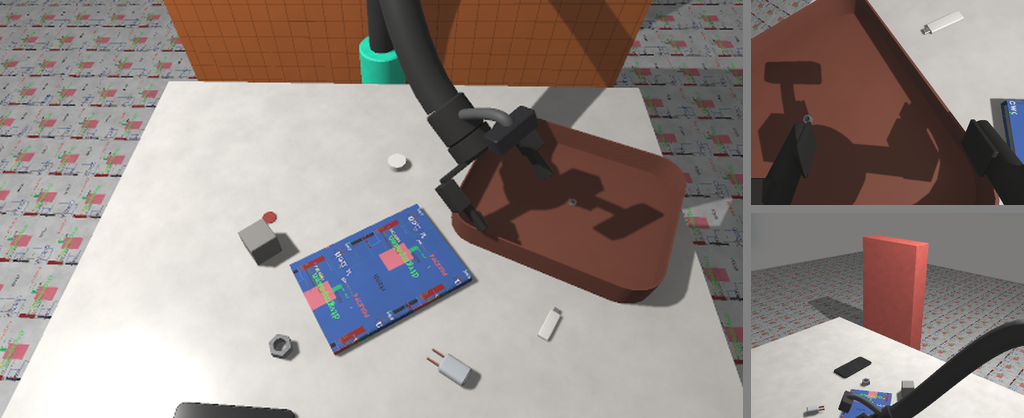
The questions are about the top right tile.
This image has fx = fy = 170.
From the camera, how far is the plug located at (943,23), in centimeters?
About 20.4 centimeters.
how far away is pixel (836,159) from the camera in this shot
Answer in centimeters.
Close to 17.5 centimeters.
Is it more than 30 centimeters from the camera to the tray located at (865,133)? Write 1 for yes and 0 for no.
0
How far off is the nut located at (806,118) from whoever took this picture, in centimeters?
The depth is 19.1 centimeters.
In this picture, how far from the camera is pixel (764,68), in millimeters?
228 millimeters.
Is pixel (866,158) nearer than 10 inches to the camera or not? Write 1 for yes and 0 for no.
1
